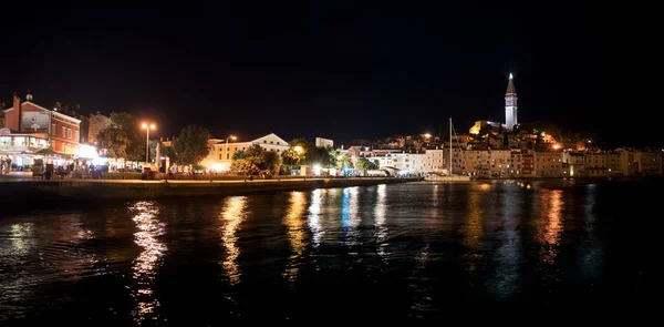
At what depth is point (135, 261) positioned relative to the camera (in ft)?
43.7

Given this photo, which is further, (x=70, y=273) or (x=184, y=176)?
(x=184, y=176)

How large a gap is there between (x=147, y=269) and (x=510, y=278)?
9.09 meters

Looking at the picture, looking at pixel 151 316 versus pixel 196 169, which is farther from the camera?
pixel 196 169

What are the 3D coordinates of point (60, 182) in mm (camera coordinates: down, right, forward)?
(1311, -18937, 33562)

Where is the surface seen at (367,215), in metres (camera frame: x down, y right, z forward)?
(3.01, 2.08, 27.91)

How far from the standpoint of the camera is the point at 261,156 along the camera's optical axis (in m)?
65.7

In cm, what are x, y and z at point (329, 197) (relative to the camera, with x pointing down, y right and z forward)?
(331, -27, 4647)

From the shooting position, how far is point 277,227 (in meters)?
21.3

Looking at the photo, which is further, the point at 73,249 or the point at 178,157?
the point at 178,157

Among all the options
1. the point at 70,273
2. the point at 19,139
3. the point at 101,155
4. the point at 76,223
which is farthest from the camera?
the point at 101,155

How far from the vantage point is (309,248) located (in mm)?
15695

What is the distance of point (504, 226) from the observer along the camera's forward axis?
22953 mm

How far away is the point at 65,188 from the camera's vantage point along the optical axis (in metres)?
33.5

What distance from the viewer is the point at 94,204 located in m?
31.2

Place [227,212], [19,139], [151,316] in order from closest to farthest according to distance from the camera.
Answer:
[151,316], [227,212], [19,139]

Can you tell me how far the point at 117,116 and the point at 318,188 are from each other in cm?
2756

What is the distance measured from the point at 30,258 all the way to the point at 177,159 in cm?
6691

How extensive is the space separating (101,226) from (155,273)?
32.8 feet

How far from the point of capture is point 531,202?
42.8 m

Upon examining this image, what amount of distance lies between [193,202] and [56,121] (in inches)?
1115

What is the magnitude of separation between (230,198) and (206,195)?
10.8 ft

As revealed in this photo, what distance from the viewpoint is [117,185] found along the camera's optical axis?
35.9 m
